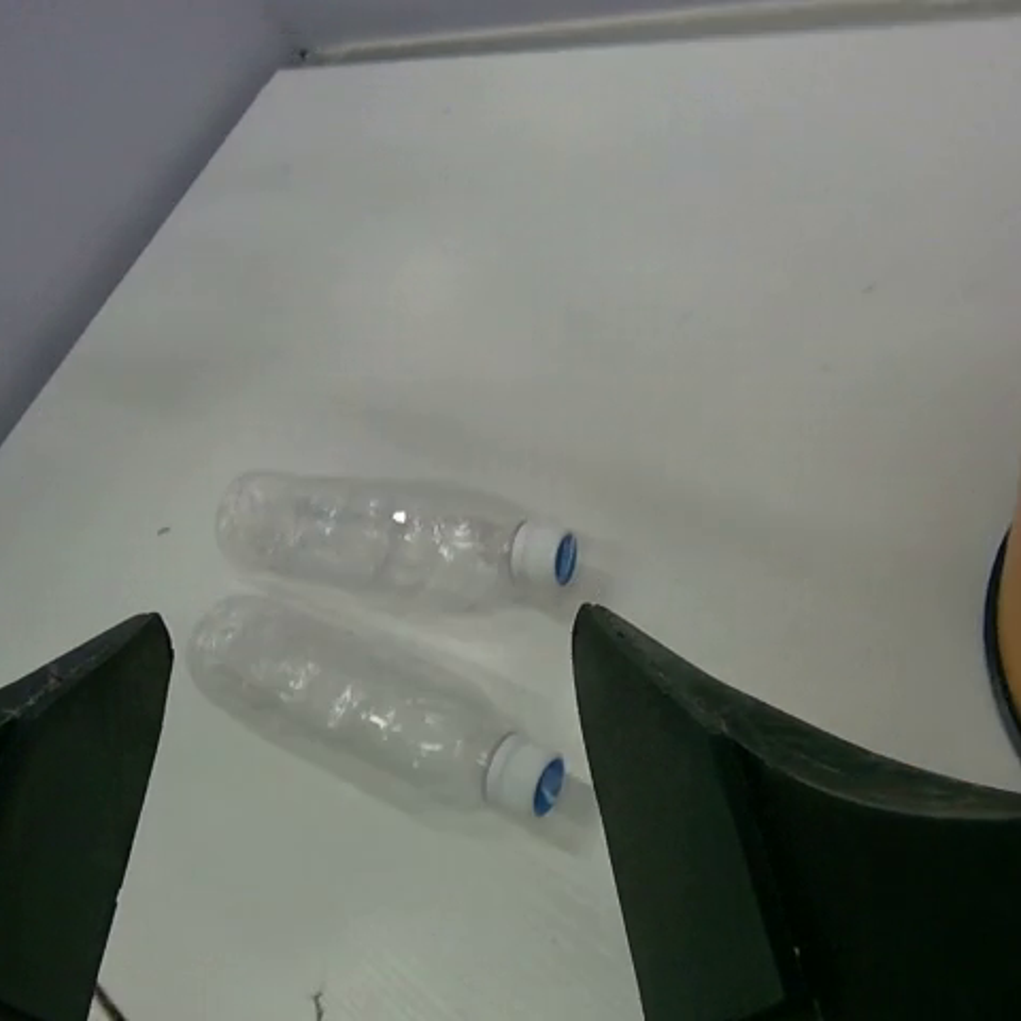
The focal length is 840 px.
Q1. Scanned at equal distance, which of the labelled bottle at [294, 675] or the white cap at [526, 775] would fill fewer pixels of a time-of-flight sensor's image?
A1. the white cap

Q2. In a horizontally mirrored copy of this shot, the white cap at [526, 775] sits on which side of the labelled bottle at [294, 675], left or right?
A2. left

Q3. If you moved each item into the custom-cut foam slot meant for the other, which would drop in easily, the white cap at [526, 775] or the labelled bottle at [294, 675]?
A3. the white cap

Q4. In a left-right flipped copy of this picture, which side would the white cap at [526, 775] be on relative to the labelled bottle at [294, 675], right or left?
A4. left

